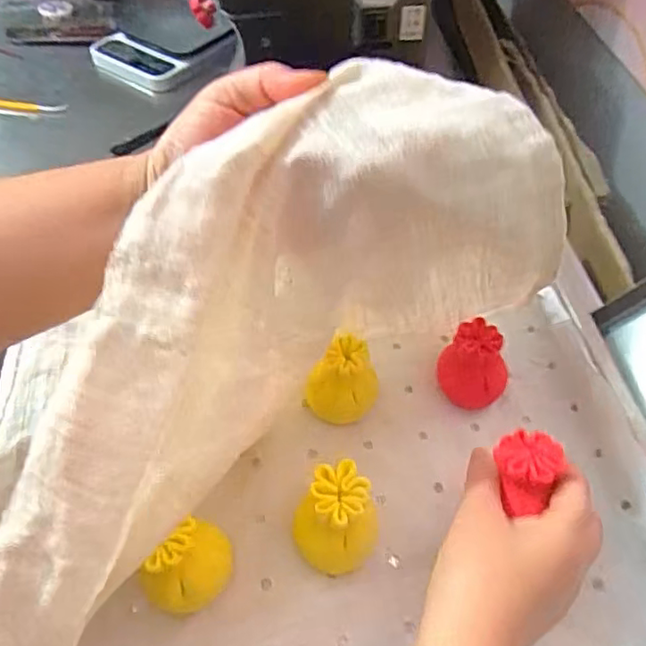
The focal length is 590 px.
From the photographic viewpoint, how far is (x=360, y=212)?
27.7 centimetres

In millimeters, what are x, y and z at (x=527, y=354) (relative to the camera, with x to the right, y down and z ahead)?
(167, 26, 466)

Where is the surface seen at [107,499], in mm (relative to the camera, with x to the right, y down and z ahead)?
(-84, 70, 240)

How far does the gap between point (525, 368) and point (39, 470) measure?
349mm

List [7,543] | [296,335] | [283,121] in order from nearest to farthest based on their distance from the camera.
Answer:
[7,543], [283,121], [296,335]

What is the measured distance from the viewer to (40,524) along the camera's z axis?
0.763ft

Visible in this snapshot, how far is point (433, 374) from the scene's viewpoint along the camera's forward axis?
0.448 m

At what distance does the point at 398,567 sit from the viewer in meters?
0.363

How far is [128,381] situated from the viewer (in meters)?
0.246

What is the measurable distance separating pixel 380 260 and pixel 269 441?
0.527ft

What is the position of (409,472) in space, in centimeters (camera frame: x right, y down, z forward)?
(6.1, 10.3, 40.2)

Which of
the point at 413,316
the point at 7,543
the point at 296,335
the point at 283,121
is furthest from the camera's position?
the point at 413,316

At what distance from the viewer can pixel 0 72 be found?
0.866m

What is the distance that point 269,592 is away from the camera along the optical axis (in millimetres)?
356

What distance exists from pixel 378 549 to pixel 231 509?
0.098 metres

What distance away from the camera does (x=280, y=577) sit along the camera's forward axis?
0.362 metres

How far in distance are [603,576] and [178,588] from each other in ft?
0.821

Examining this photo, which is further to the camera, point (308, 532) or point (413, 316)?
point (413, 316)

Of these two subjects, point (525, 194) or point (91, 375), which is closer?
point (91, 375)

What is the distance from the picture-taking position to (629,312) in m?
0.466

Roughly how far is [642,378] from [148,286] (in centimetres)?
52.4

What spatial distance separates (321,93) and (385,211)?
0.061 meters

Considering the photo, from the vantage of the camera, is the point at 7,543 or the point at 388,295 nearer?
the point at 7,543
